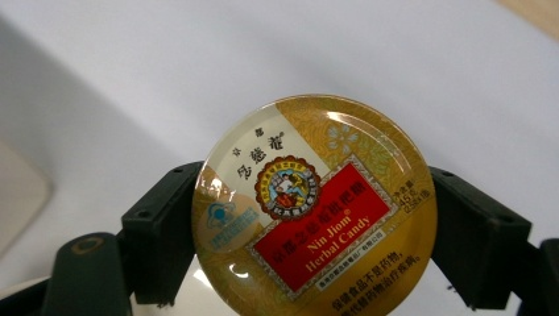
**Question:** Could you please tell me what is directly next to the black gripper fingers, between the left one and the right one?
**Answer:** The round gold tin is between the two black gripper fingers.

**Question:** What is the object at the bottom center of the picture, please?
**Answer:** A round tin of herbal candy

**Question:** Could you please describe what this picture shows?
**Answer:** A round gold tin of Nin Jiom Herbal Candy is held between the black jaws of a gripper above a plain, pale surface.

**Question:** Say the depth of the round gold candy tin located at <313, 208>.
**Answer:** 3.1 inches.

